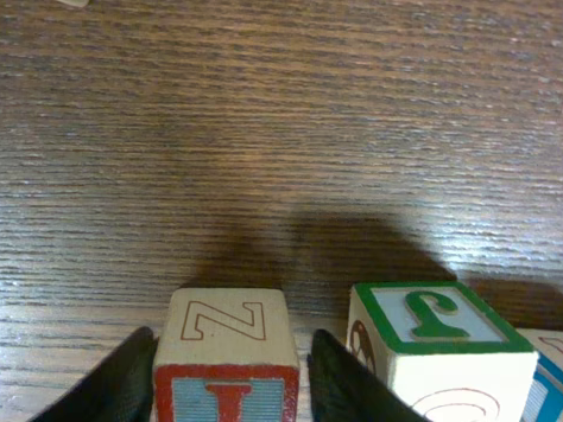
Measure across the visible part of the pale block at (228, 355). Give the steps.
True span ≈ 2.8 cm
Opposite edges: (156, 355), (296, 355)
Apparent span = 296 - 156 = 140 px
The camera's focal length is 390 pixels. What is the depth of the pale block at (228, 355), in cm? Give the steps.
Distance from the camera = focal length · true span / apparent span = 390 · 2.8 / 140 = 7.8 cm
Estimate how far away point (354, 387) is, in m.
0.065
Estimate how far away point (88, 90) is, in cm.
9.1
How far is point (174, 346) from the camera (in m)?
0.079
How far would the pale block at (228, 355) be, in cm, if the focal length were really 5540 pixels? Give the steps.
Distance from the camera = focal length · true span / apparent span = 5540 · 2.8 / 140 = 110.8 cm
